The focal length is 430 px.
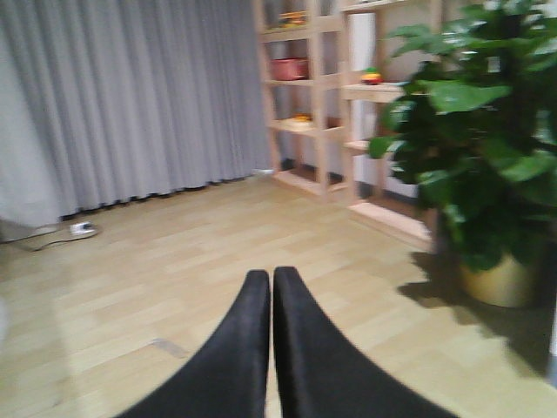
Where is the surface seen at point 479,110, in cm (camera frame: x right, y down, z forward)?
(73.2, -28.1, 152.2)

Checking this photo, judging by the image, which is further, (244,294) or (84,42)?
(84,42)

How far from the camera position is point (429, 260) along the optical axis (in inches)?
82.32

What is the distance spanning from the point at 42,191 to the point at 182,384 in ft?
9.685

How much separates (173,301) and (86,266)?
26.41 inches

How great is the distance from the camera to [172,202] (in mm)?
3157

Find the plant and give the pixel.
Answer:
(479, 157)

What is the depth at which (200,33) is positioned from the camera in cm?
311.7

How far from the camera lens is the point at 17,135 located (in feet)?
8.461

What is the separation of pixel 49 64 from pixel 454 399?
275.8 cm

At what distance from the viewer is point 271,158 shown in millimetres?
3455

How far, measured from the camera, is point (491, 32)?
5.053 ft

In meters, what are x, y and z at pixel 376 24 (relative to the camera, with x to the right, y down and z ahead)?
(0.602, -0.937, 2.458)

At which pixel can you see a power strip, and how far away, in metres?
(81, 229), 2.738 metres

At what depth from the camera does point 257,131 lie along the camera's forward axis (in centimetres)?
351.7

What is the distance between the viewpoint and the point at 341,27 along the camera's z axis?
2516 mm

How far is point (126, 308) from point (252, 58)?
217.1cm

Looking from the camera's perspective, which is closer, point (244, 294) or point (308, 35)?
point (244, 294)

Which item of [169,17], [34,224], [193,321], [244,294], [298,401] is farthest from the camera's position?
[169,17]
